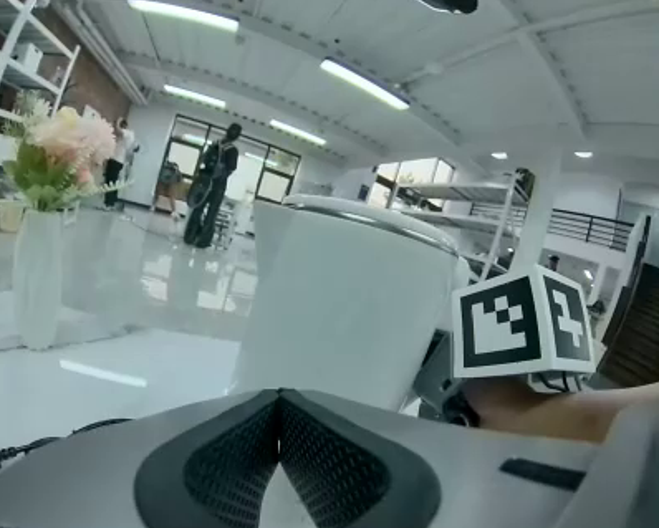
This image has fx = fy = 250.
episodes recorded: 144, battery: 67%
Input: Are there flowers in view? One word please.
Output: Yes
Input: Estimate the distance from the camera to the surface at (274, 96). Round it.
Output: 4.1 m
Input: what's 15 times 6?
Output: 15 times 6 is 90.
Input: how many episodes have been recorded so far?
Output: 144 episodes
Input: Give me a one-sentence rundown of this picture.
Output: A wide-angle view from a gripper shows a big white container up close, a vase of flowers on the left, a marker cube on the right, and people standing in a bright room behind.
Input: Next: the surface at (333, 52) or the point at (350, 302), which is closer to the camera?
Output: the point at (350, 302)
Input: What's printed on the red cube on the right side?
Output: The cube is white, not red, and it has black and white square marker patterns on it.
Input: What distance is there between the surface at (383, 336) and the surface at (274, 96)? Round it.
Output: 5.2 m
